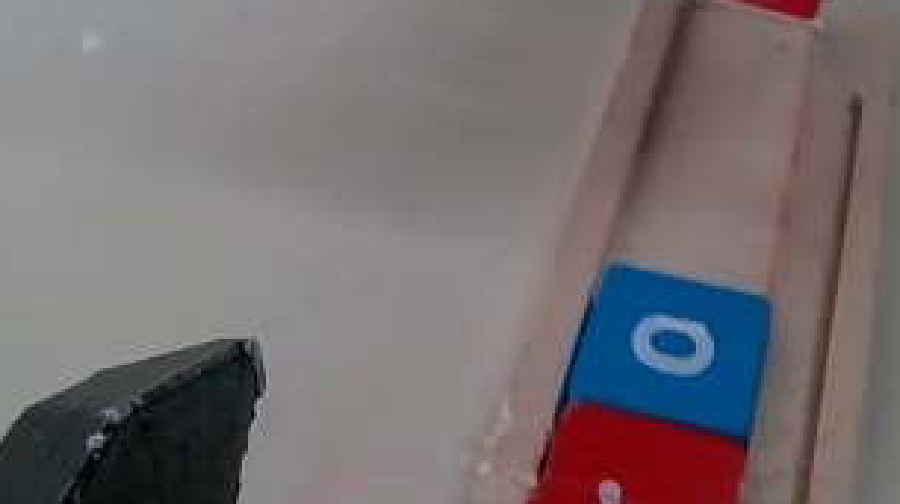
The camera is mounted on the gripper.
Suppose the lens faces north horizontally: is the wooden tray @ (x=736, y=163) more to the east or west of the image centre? East
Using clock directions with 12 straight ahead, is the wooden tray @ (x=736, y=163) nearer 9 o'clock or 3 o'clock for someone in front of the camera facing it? 9 o'clock
